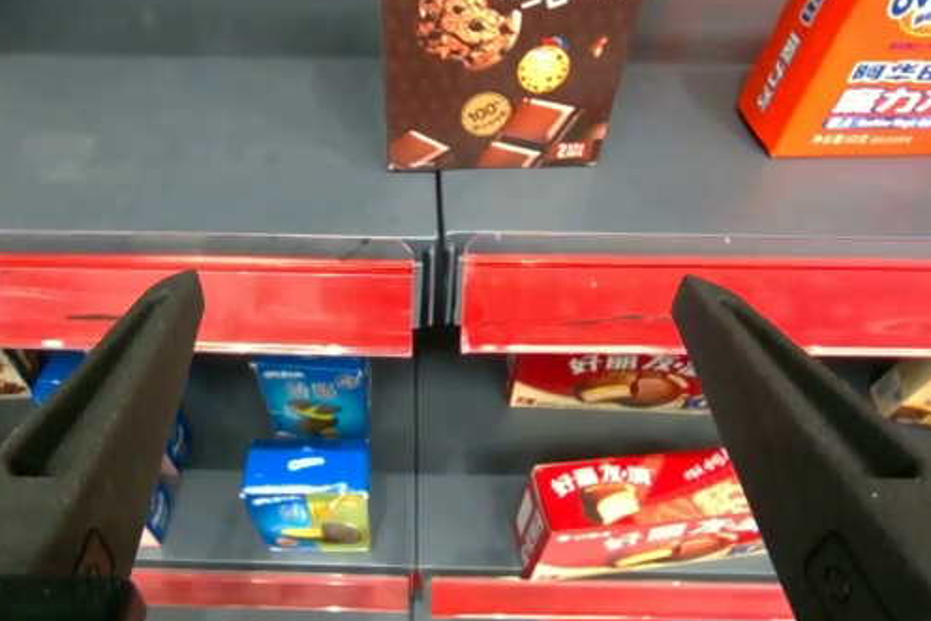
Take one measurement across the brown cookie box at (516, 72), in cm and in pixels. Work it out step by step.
True size ≈ 8.8 cm
Opposite edges: (385, 72), (622, 72)
Size in the image = 622 - 385 = 237 px
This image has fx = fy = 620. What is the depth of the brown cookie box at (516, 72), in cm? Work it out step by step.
Distance = focal length * true size / size in the image = 620 * 8.8 / 237 = 23.0 cm
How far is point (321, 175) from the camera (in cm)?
26.6
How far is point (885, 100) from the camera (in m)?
0.242
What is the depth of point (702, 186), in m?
0.253
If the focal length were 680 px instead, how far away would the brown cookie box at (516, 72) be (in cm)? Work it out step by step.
Distance = focal length * true size / size in the image = 680 * 8.8 / 237 = 25.2 cm
